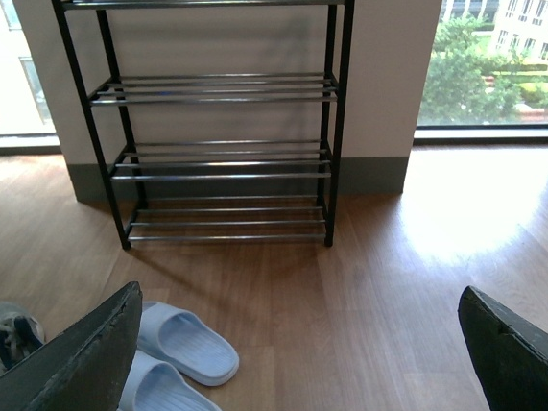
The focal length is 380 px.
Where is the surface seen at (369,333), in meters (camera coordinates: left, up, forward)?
(-0.177, -0.237, 0.703)

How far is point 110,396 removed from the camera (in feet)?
0.268

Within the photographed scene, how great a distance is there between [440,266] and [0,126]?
5.046ft

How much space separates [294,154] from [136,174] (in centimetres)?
42.9

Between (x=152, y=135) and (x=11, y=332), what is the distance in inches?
21.71

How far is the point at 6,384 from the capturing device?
2.47 inches

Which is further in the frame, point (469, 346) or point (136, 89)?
point (136, 89)

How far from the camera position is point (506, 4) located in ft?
4.044

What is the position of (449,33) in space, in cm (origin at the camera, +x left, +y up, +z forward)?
(-58.2, 57.2, 127.1)

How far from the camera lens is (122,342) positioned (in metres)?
0.085

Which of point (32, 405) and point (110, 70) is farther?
point (110, 70)

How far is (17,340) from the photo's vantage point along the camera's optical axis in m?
0.627

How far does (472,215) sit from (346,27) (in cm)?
65.1

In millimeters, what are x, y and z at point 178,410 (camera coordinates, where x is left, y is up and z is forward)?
(142, -304, 557)

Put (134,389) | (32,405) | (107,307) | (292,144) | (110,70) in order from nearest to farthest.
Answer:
(32,405) < (107,307) < (134,389) < (110,70) < (292,144)

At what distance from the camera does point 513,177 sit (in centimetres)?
121.0

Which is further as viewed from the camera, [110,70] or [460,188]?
[460,188]

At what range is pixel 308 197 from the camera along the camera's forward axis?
1.088m

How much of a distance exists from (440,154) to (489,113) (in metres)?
0.277

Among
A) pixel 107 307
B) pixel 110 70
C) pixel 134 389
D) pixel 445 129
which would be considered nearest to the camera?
pixel 107 307

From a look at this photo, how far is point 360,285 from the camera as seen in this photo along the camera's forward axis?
2.628 feet

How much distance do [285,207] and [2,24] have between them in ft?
3.608

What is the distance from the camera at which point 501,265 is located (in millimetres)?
855
